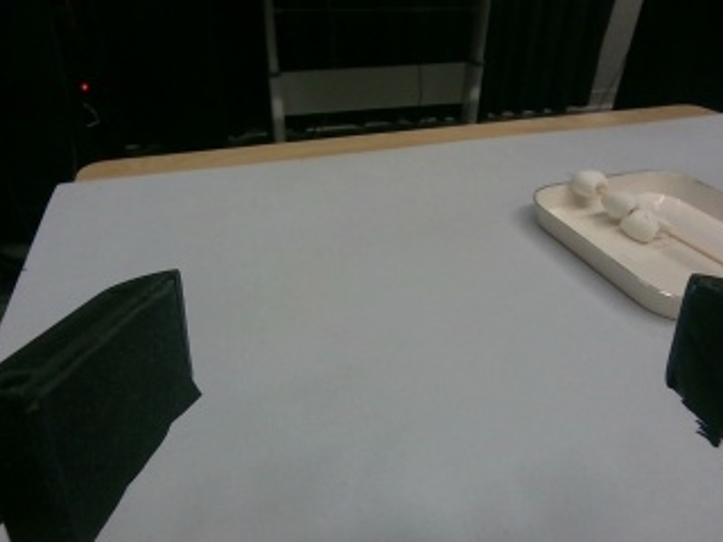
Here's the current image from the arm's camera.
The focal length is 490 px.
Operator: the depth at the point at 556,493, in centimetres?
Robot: Looks like 18.5 centimetres.
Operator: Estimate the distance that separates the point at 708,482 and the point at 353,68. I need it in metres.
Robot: roughly 1.733 metres
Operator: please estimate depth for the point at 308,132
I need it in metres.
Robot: The camera is 1.817 metres from the point at 308,132.
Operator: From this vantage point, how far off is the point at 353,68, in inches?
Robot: Estimated at 67.7 inches.
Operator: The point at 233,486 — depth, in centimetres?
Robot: Its depth is about 19.0 centimetres.
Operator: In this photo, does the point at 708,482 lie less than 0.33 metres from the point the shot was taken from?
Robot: Yep
